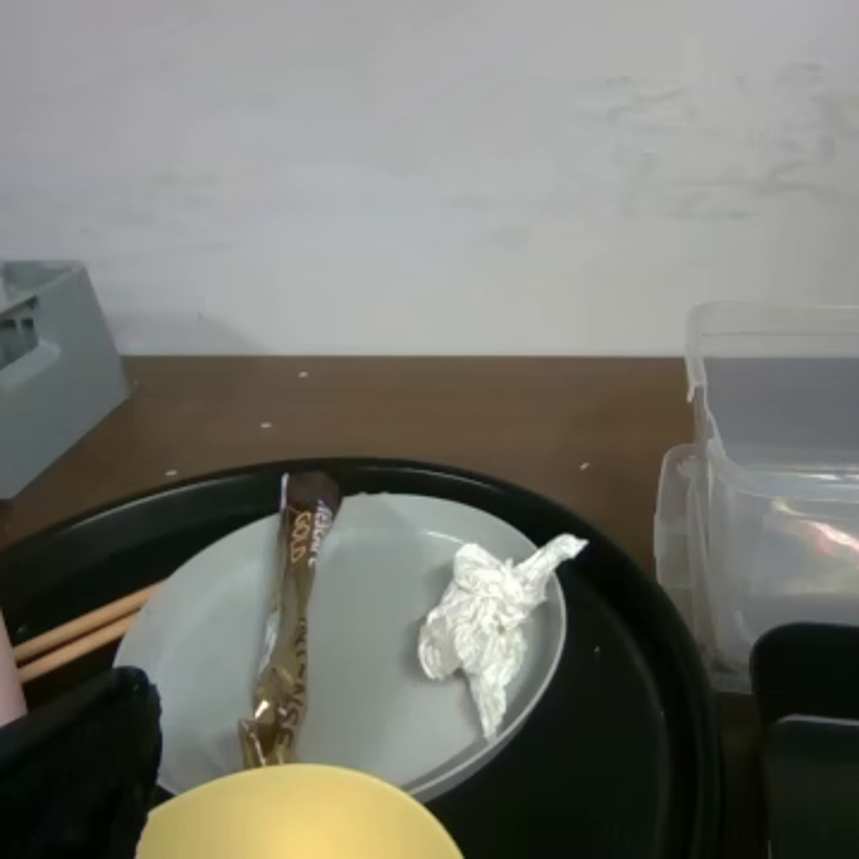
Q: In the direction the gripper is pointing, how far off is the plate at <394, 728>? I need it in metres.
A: Approx. 0.158m
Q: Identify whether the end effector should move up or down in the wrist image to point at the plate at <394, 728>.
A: Down
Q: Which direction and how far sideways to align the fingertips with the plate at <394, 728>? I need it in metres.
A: 0.052m to the left
